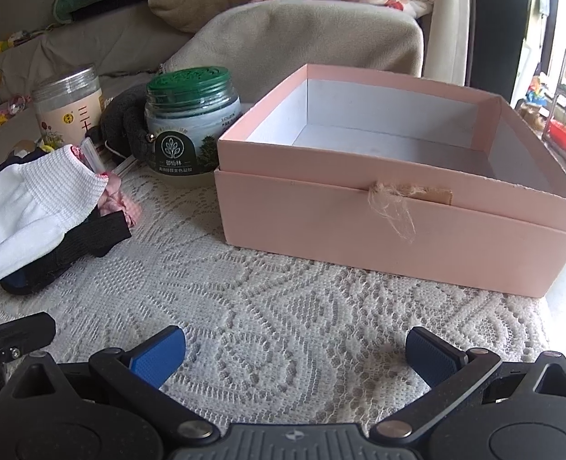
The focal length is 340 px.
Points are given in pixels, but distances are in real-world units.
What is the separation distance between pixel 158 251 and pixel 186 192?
0.067m

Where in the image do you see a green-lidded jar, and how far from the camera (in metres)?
(192, 126), 0.221 metres

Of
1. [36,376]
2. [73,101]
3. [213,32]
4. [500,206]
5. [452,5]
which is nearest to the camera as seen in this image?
[36,376]

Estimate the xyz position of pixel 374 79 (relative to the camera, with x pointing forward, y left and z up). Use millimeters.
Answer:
(292, -86, 145)

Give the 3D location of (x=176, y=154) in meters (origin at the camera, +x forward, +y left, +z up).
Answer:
(0.230, 0.076, 0.055)

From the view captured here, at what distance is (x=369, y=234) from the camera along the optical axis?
16.7 centimetres

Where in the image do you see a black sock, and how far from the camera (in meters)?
(78, 248), 0.176 meters

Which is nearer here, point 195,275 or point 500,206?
point 500,206

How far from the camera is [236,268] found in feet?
0.615

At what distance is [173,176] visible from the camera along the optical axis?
0.240m

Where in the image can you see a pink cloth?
[119,204]

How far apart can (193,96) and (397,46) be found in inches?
9.18

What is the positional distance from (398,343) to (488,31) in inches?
32.66

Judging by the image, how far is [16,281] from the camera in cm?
16.1

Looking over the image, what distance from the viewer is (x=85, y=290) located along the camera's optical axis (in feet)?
0.580

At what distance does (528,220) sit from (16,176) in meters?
0.300

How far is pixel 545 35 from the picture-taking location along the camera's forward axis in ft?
7.063

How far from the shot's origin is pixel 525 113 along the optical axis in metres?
2.073

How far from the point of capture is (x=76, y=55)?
101.8 cm

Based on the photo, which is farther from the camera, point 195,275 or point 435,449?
point 195,275
